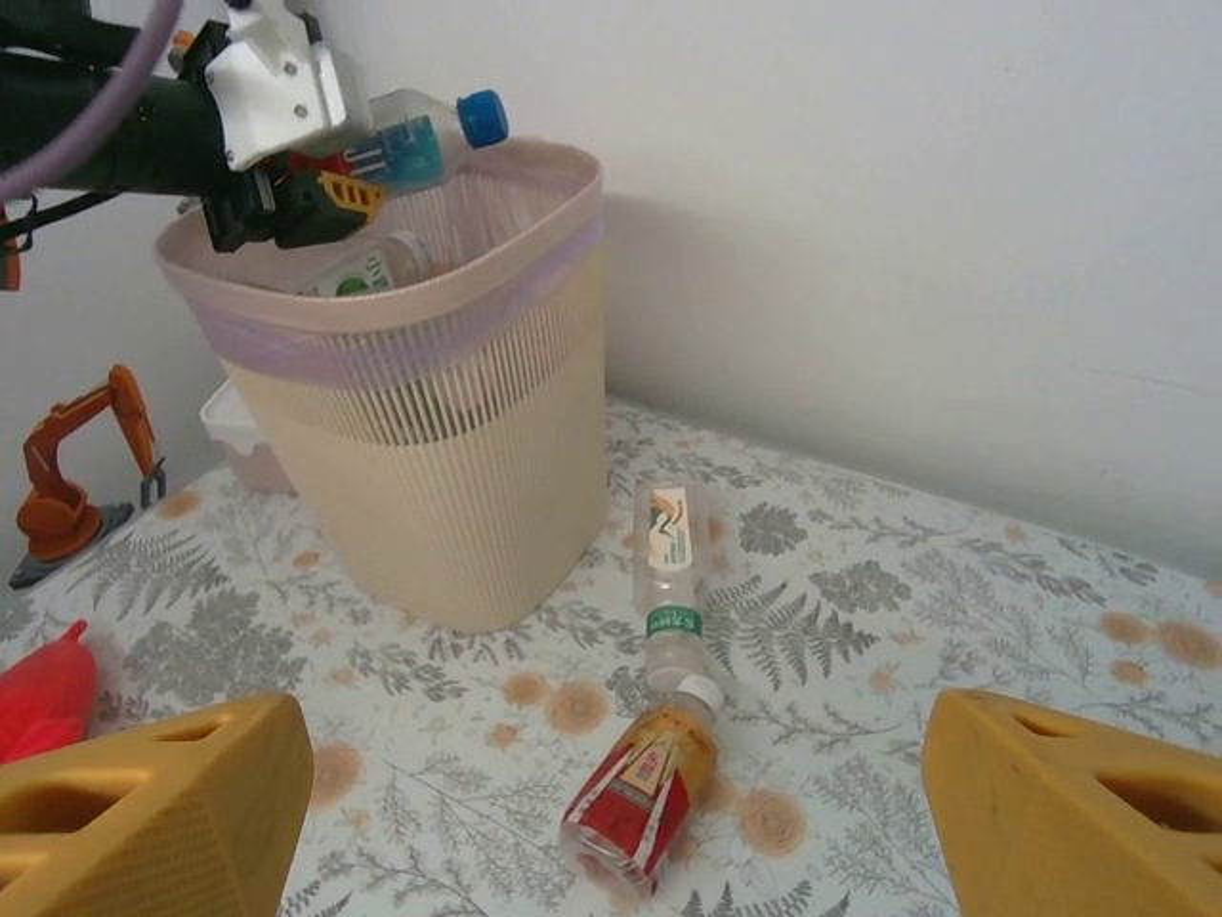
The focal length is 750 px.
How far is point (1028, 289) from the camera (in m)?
0.575
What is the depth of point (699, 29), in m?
0.598
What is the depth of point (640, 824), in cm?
40.3
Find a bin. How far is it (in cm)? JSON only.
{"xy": [442, 461], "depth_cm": 45.9}
